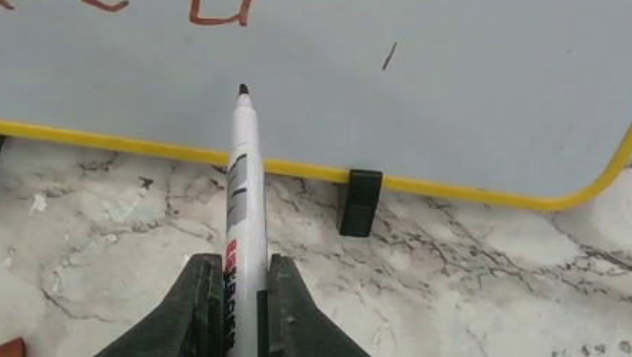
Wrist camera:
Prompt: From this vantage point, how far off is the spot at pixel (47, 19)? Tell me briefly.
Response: Approximately 21.2 cm.

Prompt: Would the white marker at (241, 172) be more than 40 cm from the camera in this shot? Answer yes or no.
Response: no

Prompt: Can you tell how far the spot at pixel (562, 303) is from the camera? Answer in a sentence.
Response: That's 28.1 cm.

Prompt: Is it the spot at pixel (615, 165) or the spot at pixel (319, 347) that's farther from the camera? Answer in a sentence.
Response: The spot at pixel (615, 165) is further.

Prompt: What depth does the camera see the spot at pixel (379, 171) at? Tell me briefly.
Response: About 24.3 cm.

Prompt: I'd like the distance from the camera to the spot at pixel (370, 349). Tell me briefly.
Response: Somewhere near 26.2 cm.

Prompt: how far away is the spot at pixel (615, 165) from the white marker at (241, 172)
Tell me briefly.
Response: Estimated: 16.6 cm.

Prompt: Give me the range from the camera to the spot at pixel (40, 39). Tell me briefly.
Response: 21.6 cm, roughly.

